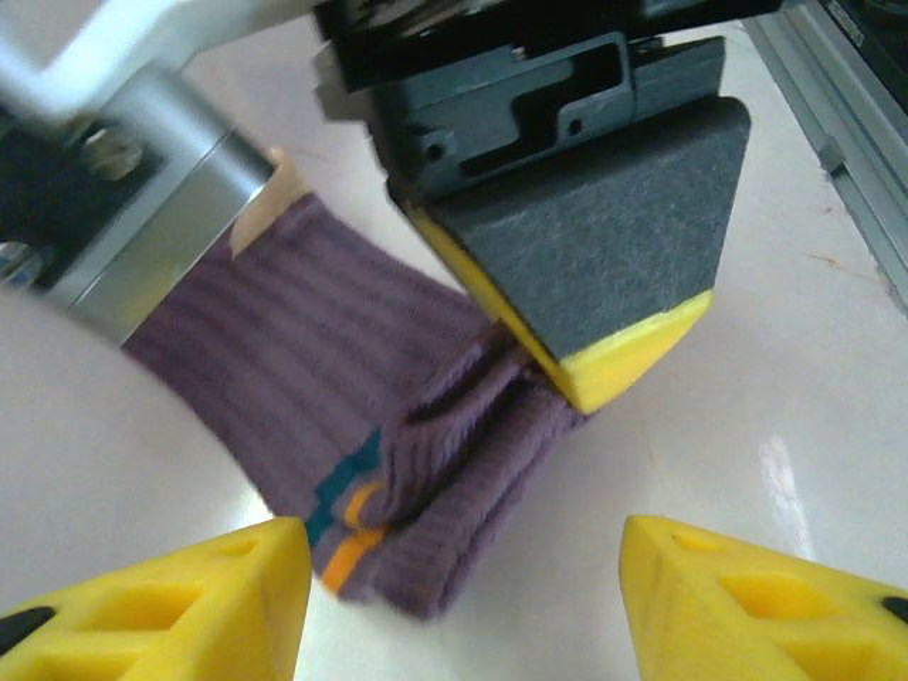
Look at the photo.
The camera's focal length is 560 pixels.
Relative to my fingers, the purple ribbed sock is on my left.
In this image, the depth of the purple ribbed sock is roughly 7in.
